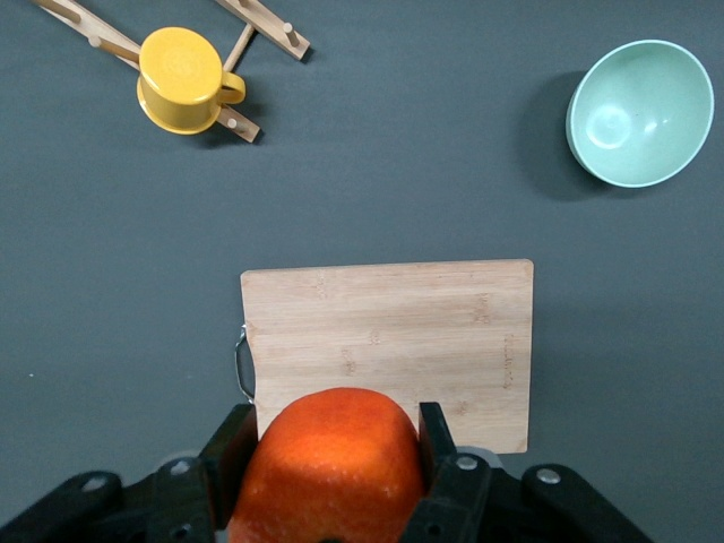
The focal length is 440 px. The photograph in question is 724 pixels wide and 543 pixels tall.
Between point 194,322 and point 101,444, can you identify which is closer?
point 194,322

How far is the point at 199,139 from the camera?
48.2 centimetres

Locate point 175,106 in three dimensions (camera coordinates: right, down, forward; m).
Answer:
(-0.165, -0.147, 0.379)

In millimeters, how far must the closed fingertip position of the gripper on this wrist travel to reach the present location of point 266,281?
355

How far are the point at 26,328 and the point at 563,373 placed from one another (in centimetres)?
65.6

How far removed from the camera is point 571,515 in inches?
3.61

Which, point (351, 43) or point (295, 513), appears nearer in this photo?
point (295, 513)

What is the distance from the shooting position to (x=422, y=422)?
14.3 centimetres

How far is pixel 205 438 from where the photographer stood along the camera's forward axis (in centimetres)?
55.5

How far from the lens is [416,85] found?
0.467m

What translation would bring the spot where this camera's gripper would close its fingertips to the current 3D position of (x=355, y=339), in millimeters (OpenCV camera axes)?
(-1, 12, 347)

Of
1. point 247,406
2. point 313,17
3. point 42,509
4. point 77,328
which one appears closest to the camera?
point 42,509

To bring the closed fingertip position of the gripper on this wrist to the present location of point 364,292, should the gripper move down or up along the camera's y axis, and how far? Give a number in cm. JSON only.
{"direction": "up", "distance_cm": 4.4}

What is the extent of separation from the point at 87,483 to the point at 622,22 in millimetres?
574

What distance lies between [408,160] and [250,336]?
0.890 feet

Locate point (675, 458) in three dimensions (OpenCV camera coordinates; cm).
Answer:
(39.0, 23.0, 54.6)

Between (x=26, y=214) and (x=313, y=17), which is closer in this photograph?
(x=313, y=17)

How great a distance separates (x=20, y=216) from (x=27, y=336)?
0.147m

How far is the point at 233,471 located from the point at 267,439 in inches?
0.57

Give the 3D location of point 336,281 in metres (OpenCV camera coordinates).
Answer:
(-0.033, 0.005, 0.497)

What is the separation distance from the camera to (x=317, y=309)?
0.505 metres

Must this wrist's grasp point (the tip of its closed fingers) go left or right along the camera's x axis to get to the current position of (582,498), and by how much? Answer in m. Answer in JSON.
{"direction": "right", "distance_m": 0.059}

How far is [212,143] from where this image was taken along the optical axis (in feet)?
1.585

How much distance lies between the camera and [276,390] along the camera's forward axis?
0.527m

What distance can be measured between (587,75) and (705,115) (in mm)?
123

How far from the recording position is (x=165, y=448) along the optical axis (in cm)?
55.9

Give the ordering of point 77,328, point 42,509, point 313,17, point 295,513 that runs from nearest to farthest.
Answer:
point 42,509
point 295,513
point 313,17
point 77,328
